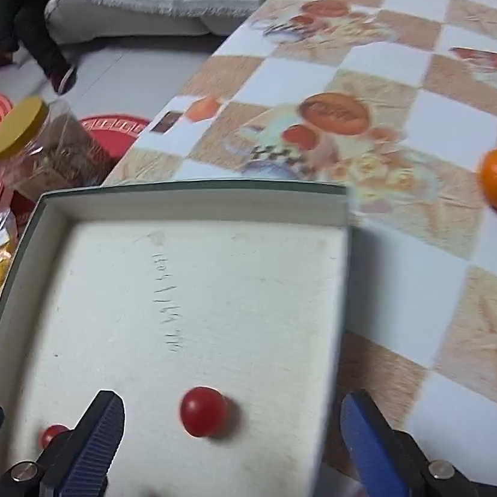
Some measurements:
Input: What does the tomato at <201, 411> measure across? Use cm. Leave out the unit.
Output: 2.3
